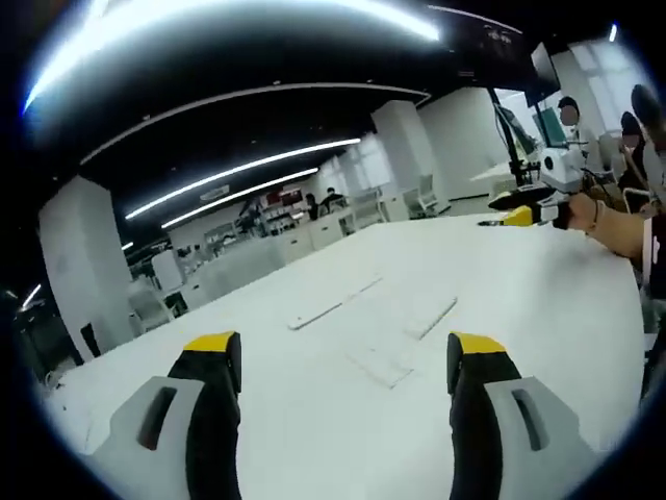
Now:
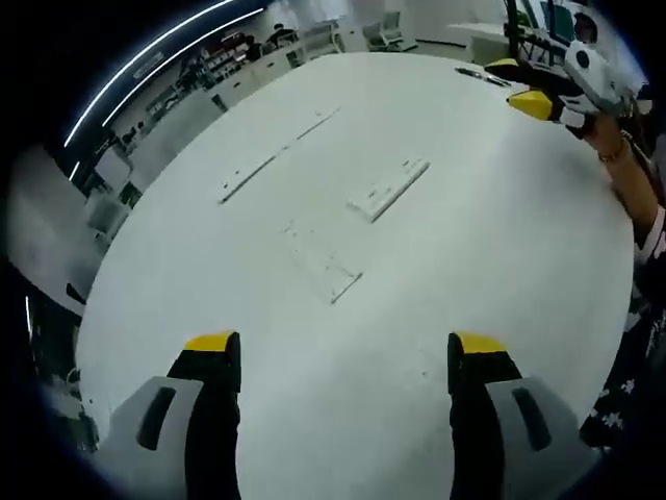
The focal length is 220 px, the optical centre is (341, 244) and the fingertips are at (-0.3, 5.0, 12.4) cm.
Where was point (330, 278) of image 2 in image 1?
[387, 373]
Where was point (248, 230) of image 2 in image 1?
[321, 349]
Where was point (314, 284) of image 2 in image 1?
[374, 379]
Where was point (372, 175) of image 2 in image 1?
[417, 309]
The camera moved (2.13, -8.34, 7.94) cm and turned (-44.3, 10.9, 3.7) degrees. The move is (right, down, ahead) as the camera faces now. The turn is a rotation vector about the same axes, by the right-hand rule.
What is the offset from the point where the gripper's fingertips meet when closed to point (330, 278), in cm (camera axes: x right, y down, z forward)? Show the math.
Match in image 1: (387, 373)
Lens distortion: too large to triangulate
Depth by eye ≈ 20.1 cm
Right of the camera = (x - centre x) * depth / focal length = (330 - 341) * 20.1 / 220 = -1.0 cm
Down from the camera = (y - centre y) * depth / focal length = (278 - 244) * 20.1 / 220 = 3.1 cm
From the fingertips = (right, down, depth) - fingertips = (-1.0, 3.1, 20.1) - (-0.3, 5.0, 12.4) = (-0.7, -1.9, 7.7) cm
Between the fingers? no
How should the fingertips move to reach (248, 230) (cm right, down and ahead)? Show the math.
Match in image 1: (321, 349)
Lens distortion: too large to triangulate
Depth by eye ≈ 26.9 cm
Right of the camera ≈ -12.2 cm
Down from the camera ≈ -1.8 cm
From the fingertips = (right, down, depth) - fingertips = (-12.2, -1.8, 26.9) - (-0.3, 5.0, 12.4) = (-11.9, -6.8, 14.5) cm
Between the fingers? no
